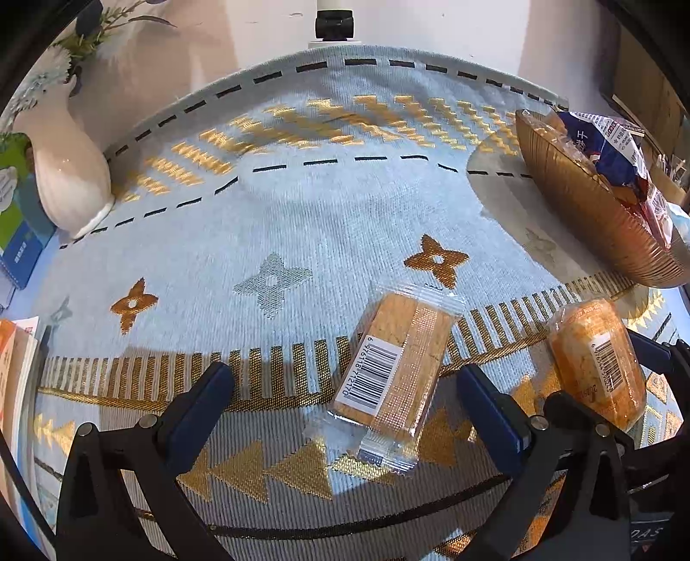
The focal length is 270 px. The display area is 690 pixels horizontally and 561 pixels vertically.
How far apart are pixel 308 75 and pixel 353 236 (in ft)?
0.453

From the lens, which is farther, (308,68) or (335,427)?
(308,68)

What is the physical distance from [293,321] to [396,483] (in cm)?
8.3

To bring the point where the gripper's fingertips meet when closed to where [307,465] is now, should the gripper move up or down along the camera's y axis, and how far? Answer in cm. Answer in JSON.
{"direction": "down", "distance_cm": 3.3}

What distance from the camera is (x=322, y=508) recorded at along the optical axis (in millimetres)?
73

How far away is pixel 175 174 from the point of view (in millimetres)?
199

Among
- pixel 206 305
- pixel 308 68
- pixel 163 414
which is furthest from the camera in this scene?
pixel 308 68

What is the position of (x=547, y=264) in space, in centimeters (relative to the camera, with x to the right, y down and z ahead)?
(13.9, -1.5, 14.2)

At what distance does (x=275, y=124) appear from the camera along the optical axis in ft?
0.595

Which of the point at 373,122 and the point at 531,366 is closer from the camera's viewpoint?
the point at 531,366

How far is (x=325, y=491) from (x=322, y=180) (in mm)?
175

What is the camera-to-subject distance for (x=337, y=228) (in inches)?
5.92

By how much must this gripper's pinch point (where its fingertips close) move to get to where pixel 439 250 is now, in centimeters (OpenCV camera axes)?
(5.4, -5.6, 1.5)

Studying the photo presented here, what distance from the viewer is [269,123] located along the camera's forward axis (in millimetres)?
181

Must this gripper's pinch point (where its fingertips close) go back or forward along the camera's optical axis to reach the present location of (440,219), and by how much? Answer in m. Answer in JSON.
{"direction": "forward", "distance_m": 0.030}

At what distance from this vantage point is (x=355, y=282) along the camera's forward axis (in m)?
0.132

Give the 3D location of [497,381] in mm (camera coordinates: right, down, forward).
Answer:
(69, 43, 101)

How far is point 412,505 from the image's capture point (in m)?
0.072

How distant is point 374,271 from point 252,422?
93 mm

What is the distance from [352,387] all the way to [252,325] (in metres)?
0.056

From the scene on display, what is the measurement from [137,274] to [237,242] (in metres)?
0.077

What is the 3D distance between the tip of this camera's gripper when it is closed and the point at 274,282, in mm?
52

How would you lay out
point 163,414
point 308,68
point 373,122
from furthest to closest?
point 373,122 > point 308,68 > point 163,414

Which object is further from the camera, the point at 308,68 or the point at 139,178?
the point at 139,178

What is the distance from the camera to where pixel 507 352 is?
10.8 centimetres

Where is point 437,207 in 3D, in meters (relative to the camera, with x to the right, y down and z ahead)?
(0.062, -0.054, 0.166)

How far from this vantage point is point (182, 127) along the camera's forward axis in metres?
0.183
